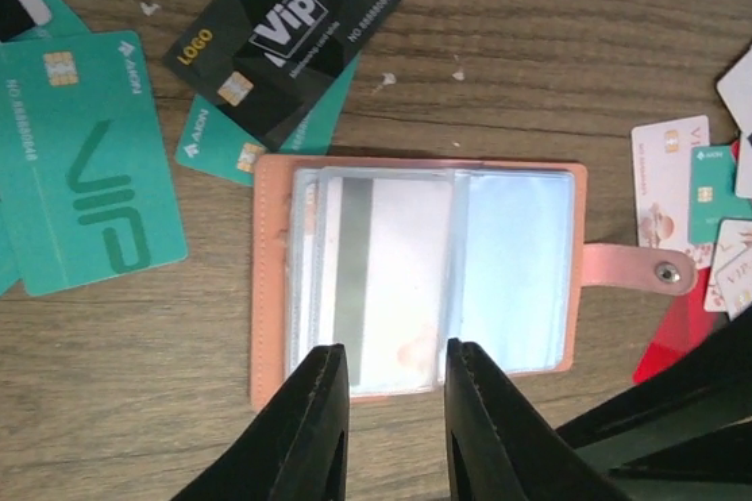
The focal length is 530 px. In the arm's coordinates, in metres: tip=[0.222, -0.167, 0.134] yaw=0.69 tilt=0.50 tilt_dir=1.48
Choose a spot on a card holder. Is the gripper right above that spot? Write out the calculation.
Card holder: at (270, 258)
Where the gripper would land: (288, 247)
Gap right in the image: about -0.007 m
Gap up in the image: about -0.005 m
Image right, in the arm's axes = (cos(yaw), sin(yaw)) = (cos(0.69), sin(0.69)) = (0.771, 0.637)
Image up, in the arm's axes = (-sin(yaw), cos(yaw)) = (-0.637, 0.771)
Move = gap right * image right + gap up * image up = -0.007 * (0.771, 0.637) + (-0.005) * (-0.637, 0.771) = (-0.002, -0.008) m
Goal = tip + move = (0.222, -0.167) + (-0.002, -0.008) = (0.220, -0.175) m
Distance to move = sqrt((-0.002)^2 + (-0.008)^2) = 0.008 m
Lined up (within 0.02 m)? 0.008 < 0.02, so yes
